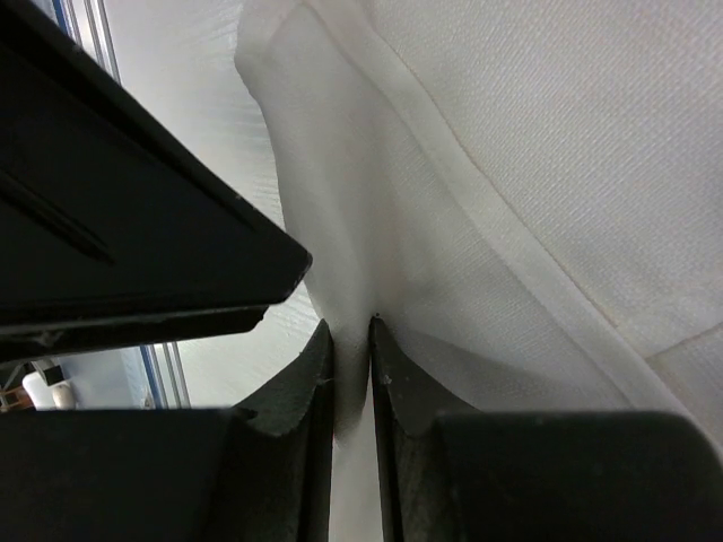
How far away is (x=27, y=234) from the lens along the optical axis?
0.07m

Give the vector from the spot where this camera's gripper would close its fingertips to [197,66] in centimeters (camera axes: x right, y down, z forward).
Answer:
(-6.8, -10.9, 3.9)

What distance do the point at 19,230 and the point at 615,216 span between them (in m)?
0.11

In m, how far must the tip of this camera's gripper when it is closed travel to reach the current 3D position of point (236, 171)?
0.09

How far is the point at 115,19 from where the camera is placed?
23.0 centimetres

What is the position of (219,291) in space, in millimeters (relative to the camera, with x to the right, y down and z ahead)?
(-26, 4, 82)

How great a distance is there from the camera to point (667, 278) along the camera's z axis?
8.7cm

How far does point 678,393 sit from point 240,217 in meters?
0.10

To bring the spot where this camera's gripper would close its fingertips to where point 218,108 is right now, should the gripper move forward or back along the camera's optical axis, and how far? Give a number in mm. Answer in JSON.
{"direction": "forward", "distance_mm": 36}

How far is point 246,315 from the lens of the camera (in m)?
0.14

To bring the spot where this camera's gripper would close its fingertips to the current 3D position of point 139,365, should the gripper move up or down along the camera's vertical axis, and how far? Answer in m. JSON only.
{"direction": "down", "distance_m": 0.059}

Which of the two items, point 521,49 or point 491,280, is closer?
point 521,49

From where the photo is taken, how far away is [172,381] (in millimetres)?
333

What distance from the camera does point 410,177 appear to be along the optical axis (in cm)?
12.6

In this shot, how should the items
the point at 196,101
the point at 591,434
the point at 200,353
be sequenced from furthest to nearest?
the point at 200,353 → the point at 196,101 → the point at 591,434

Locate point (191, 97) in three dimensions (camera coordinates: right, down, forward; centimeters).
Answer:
(-7.6, -7.9, 19.8)

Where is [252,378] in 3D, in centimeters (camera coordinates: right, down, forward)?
(-5.7, 5.7, 23.7)

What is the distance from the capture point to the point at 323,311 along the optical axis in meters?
0.14

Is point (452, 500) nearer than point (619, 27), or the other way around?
point (452, 500)

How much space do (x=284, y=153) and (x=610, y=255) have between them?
0.323 feet

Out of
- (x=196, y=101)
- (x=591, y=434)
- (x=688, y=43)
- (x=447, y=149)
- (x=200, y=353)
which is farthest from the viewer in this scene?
(x=200, y=353)

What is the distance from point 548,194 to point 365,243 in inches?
2.38

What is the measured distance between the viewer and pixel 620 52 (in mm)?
81

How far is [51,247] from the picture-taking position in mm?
72

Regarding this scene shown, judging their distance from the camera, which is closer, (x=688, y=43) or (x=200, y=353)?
(x=688, y=43)

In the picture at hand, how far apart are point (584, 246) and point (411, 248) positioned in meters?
0.05

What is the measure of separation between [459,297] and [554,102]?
5.6 centimetres
